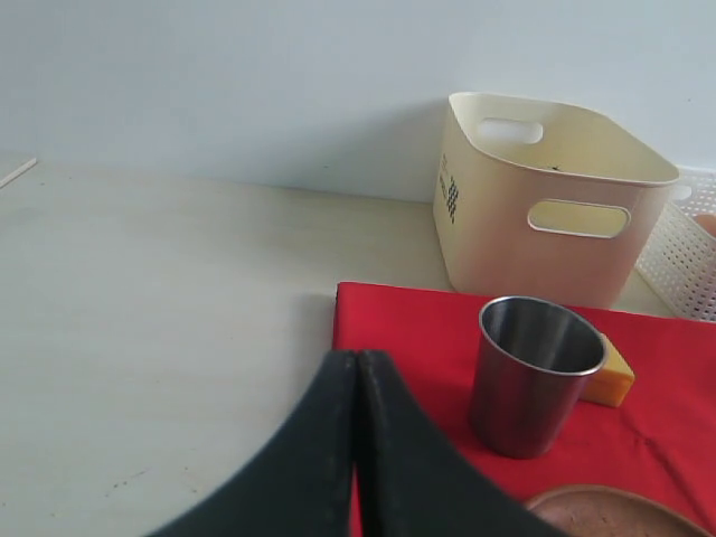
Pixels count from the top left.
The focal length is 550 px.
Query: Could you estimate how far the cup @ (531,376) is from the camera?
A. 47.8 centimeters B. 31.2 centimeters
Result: B
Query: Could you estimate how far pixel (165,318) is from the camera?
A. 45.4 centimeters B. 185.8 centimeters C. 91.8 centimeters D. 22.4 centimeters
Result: A
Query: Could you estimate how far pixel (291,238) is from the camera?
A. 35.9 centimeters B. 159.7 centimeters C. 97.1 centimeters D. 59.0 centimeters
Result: D
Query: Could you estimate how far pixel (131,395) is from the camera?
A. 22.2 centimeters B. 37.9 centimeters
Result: B
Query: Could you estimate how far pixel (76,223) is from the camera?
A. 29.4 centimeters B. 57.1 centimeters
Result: B
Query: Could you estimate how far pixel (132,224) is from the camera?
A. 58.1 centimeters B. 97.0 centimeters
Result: A
